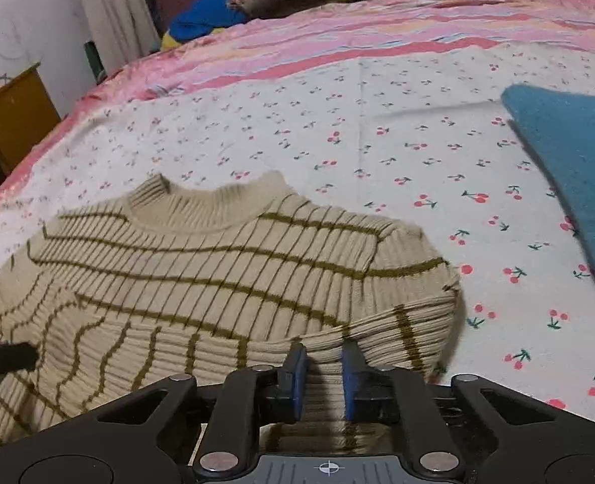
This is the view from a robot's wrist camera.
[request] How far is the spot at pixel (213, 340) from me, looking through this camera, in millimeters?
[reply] 184 mm
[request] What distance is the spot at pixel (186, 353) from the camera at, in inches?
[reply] 7.0 in
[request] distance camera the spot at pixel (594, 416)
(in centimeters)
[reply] 10.8 cm
